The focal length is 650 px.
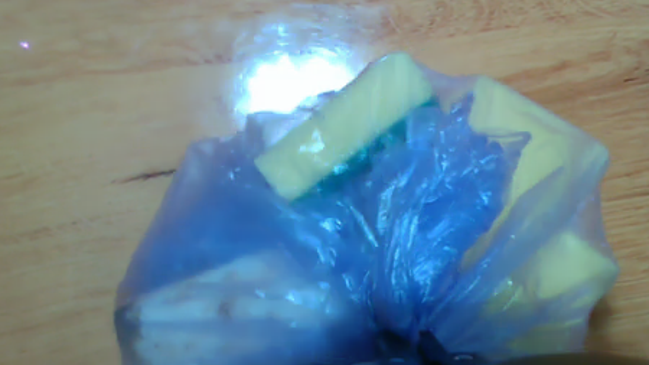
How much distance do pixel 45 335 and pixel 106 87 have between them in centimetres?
14.1

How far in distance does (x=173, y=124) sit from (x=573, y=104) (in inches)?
8.47

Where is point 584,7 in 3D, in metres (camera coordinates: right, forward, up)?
(0.138, 0.356, 0.092)

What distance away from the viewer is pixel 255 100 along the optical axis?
355 millimetres

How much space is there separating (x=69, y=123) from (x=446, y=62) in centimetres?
20.8

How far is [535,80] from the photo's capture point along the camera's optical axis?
0.36 metres

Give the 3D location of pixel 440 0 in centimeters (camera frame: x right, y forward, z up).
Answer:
(6.2, 35.5, 9.7)

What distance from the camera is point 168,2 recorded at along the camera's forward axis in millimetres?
355

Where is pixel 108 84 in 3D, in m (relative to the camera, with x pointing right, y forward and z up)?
(-0.118, 0.355, 0.054)

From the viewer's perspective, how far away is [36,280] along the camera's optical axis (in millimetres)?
355

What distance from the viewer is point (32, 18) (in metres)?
0.35

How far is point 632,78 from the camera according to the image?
14.01 inches

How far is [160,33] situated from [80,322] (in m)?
0.17

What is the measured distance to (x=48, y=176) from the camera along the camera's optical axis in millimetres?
355

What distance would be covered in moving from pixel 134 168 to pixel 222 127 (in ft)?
0.17

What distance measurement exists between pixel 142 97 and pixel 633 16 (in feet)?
0.87

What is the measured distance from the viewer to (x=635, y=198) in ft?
1.17

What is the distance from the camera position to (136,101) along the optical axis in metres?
0.35
